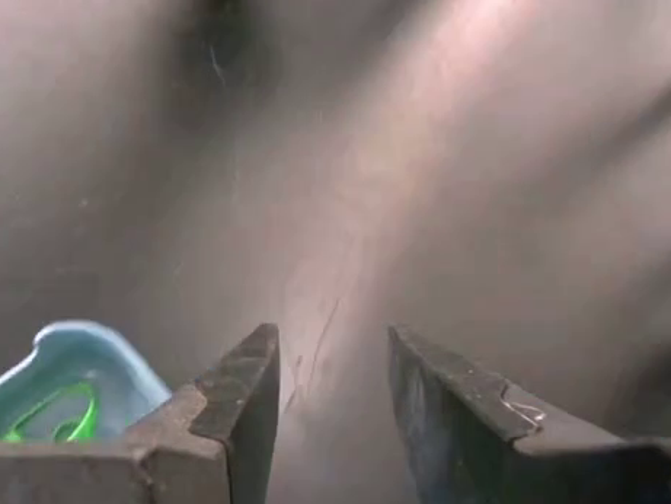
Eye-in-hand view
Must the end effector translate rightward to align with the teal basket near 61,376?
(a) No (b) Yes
(a)
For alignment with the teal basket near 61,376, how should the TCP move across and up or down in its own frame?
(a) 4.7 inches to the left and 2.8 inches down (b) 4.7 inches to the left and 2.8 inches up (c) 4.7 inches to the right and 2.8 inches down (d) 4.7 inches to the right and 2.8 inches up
(a)
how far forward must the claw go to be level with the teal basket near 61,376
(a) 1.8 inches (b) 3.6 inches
(b)
